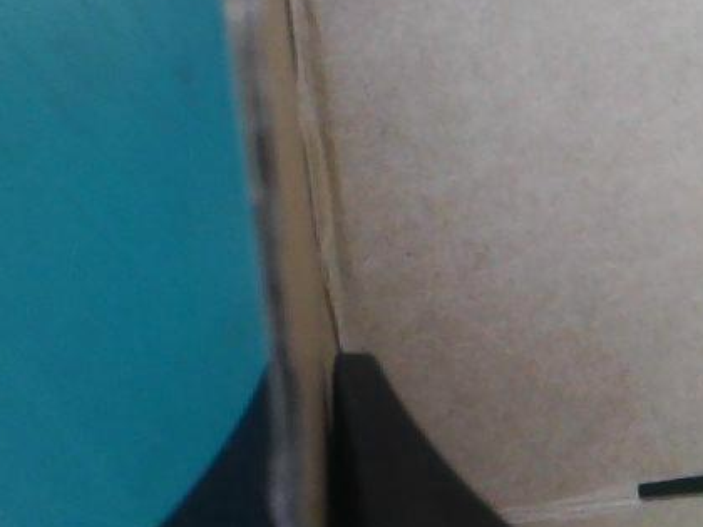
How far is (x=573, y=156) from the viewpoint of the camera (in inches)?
7.66

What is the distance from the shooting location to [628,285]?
0.653 feet

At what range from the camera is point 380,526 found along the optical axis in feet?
0.25

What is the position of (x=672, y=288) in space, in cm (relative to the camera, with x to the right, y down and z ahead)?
(7.4, 0.5, 19.7)

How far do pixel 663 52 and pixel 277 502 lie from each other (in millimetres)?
142

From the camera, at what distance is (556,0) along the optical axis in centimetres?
18.3

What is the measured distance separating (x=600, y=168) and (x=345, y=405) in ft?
0.38

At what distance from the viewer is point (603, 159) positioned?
0.633 feet

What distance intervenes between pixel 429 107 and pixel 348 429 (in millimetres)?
118

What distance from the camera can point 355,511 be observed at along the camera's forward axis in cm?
8.5

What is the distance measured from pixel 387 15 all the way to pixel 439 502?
140 millimetres

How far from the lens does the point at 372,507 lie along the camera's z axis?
8.0 cm

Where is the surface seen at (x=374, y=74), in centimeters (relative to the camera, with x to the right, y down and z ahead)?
(0.6, -4.6, 19.8)

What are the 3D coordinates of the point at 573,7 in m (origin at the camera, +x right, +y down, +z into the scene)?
(0.049, -0.057, 0.182)

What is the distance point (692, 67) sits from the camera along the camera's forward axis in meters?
0.18

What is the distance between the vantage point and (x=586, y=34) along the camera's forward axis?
0.18 meters

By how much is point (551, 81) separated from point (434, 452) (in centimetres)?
12.2
